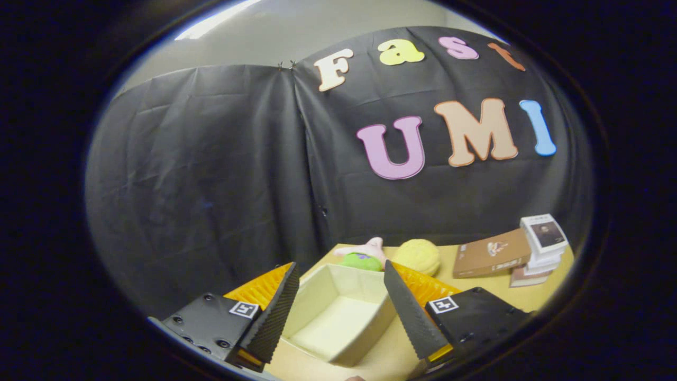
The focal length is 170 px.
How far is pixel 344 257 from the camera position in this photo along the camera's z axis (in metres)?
0.548

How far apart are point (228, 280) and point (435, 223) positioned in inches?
40.21

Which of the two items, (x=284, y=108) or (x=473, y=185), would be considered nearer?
(x=473, y=185)

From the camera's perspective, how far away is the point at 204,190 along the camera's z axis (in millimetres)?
561

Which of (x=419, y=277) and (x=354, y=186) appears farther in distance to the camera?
(x=354, y=186)

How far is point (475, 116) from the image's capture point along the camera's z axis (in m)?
0.477

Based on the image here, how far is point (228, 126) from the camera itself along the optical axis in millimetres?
630

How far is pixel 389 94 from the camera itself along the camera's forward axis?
66.3 centimetres

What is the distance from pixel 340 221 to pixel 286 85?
1.042 m

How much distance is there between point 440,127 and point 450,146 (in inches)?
4.02

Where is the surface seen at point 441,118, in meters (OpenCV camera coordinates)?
(0.415, -0.377, 0.571)

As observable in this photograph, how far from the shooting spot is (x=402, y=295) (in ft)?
0.310

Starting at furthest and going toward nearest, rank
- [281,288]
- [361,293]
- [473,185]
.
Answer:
1. [473,185]
2. [361,293]
3. [281,288]

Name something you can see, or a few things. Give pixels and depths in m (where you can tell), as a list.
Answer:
- plush toys [365,254]: 0.533 m
- table [496,288]

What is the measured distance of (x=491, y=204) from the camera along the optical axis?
1.775 feet

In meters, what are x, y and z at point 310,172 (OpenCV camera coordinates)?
(-0.180, -0.161, 0.950)

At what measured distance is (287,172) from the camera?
2.843 feet

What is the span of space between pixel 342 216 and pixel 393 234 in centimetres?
30.1
